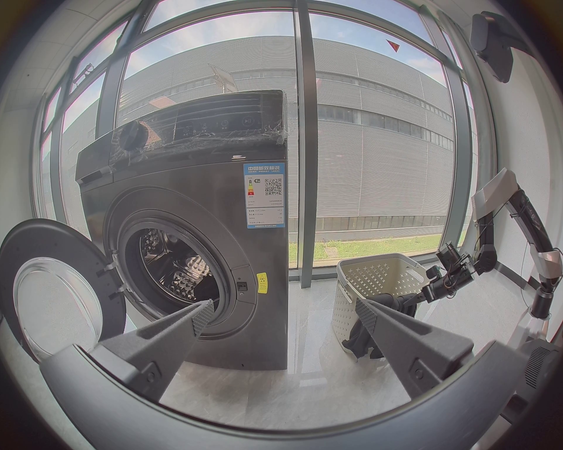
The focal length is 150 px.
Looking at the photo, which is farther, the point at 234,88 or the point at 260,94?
the point at 234,88

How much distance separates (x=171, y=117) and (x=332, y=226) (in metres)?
0.96

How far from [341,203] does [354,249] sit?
0.37 m

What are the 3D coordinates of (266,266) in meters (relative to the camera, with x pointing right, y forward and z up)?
(-0.030, 0.289, -0.080)

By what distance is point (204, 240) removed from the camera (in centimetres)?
27.6

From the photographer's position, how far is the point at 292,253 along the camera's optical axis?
1.03m

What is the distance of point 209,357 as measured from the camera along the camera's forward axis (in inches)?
15.97

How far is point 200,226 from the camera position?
0.866 ft

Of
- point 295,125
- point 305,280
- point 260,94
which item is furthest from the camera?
point 305,280

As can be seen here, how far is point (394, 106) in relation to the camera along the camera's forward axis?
0.71 meters

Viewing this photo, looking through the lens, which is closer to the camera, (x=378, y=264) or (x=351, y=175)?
(x=378, y=264)

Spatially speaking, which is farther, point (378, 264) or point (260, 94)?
point (378, 264)

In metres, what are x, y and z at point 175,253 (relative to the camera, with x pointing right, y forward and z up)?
(-0.454, 0.564, -0.119)

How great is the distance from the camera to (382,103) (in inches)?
27.81

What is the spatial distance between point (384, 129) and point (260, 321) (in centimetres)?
120.8

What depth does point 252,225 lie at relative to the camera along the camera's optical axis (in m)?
0.26

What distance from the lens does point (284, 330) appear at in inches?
14.03

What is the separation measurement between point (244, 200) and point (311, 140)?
0.61 m

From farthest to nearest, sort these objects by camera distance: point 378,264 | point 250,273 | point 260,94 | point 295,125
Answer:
point 295,125
point 378,264
point 250,273
point 260,94

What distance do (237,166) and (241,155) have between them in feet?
0.06

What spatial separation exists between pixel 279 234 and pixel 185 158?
209 mm

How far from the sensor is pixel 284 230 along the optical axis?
0.27m

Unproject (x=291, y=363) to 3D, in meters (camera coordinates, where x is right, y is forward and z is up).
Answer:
(0.042, 0.485, -0.565)
